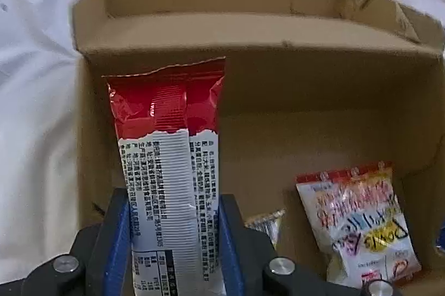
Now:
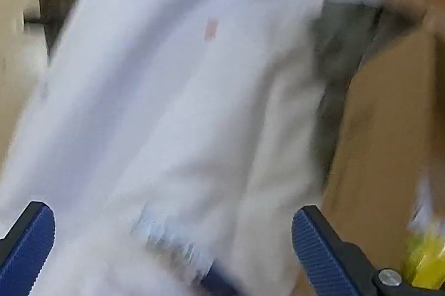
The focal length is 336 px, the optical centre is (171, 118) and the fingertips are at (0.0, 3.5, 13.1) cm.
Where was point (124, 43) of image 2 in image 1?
out of view
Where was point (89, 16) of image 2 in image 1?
out of view
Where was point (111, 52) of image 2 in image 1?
out of view
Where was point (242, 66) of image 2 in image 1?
[19, 153]
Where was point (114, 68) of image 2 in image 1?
out of view
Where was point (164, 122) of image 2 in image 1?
out of view
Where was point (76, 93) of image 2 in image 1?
out of view
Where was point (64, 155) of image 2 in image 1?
out of view
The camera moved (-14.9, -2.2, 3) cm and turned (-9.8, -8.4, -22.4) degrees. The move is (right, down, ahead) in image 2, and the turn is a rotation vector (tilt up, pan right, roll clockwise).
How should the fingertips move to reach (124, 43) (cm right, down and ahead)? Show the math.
In image 1: out of view, so can't triangulate
Estimated depth ≈ 25.0 cm
Right of the camera ≈ -3.6 cm
Down from the camera ≈ -5.7 cm
Offset = (right, down, depth) - fingertips = (-3.6, -5.7, 25.0) - (0.0, 3.5, 13.1) = (-3.6, -9.2, 11.9) cm
Between the fingers? no
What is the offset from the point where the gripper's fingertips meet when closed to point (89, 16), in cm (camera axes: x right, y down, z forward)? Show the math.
In image 1: out of view, so can't triangulate
Estimated depth ≈ 25.4 cm
Right of the camera ≈ -6.6 cm
Down from the camera ≈ -8.1 cm
Offset = (right, down, depth) - fingertips = (-6.6, -8.1, 25.4) - (0.0, 3.5, 13.1) = (-6.6, -11.6, 12.3) cm
Between the fingers? no
